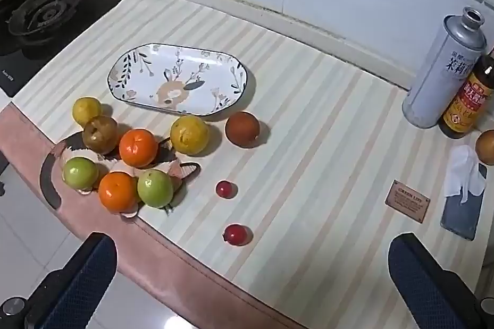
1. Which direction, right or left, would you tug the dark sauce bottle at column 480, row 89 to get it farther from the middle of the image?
Right
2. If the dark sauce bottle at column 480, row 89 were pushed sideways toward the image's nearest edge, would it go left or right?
Right
